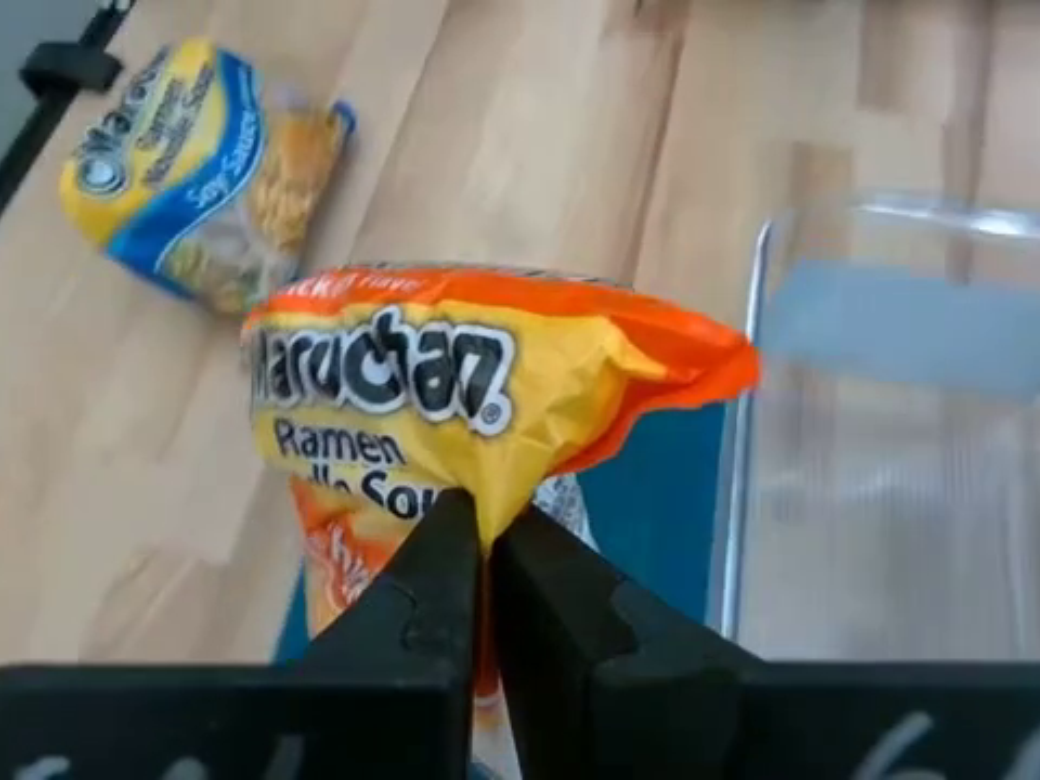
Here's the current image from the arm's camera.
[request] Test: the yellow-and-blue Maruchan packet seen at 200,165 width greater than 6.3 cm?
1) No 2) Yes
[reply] 2
